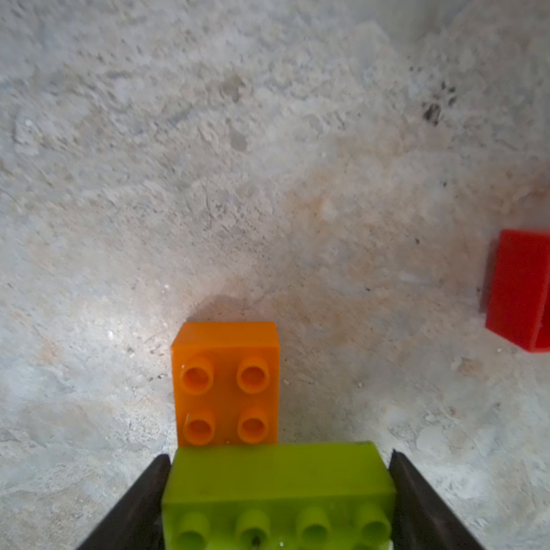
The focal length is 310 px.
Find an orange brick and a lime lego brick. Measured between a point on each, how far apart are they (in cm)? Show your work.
Orange brick: pixel (226, 381), depth ≈ 8.8 cm
Lime lego brick: pixel (276, 496), depth ≈ 7.6 cm
Gap in the image plane ≈ 2.7 cm
Depth gap = 8.8 − 7.6 = 1.2 cm
Distance = √(gap in the image plane² + depth gap²) = √(2.7² + 1.2²) = 3.0 cm
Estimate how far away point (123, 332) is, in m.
0.109
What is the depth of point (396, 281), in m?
0.107
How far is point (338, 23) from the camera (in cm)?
9.0
